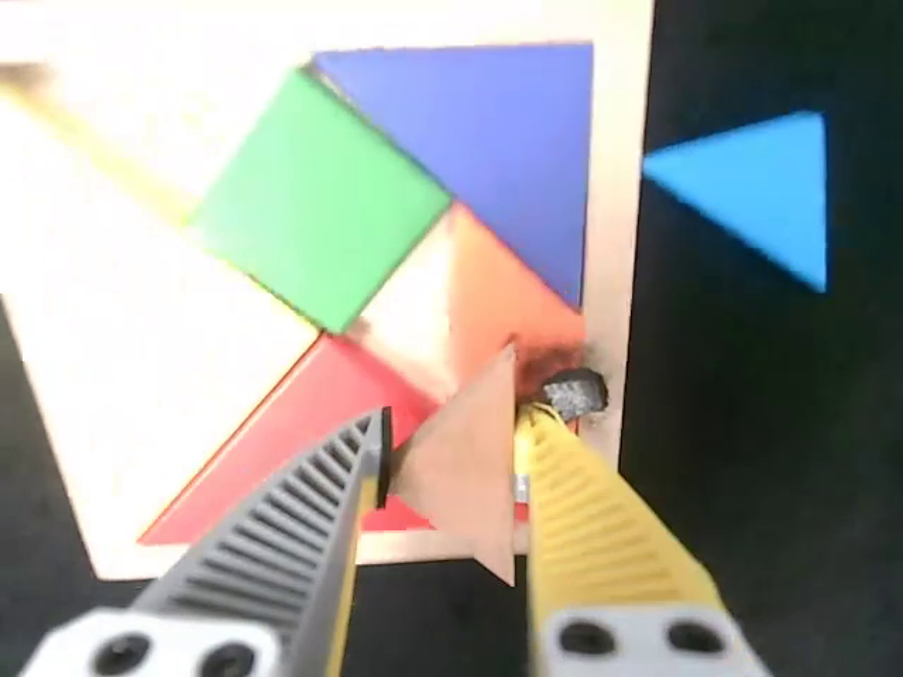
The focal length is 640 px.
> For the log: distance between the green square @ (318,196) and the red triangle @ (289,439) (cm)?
Roughly 5.1 centimeters in a straight line.
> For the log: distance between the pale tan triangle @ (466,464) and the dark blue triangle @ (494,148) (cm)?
Roughly 5.5 centimeters in a straight line.
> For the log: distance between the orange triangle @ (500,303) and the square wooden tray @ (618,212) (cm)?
Roughly 2.8 centimeters in a straight line.
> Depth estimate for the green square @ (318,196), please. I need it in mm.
Roughly 119 millimeters from the viewpoint.
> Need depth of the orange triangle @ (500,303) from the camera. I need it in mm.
The orange triangle @ (500,303) sits about 126 millimeters away.
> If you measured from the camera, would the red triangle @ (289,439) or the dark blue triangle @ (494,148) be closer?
That's the dark blue triangle.
